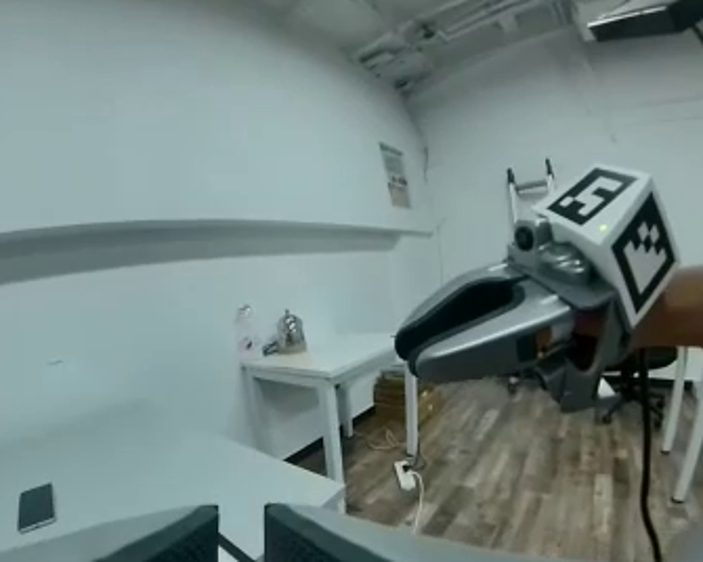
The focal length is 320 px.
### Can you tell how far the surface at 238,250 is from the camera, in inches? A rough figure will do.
64 inches

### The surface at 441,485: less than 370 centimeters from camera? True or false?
True

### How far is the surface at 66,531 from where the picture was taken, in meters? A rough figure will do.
0.27 meters

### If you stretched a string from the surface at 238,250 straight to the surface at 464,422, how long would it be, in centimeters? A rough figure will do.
200 centimeters

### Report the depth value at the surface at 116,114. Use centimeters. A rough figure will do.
103 centimeters

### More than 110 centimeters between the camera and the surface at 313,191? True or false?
True

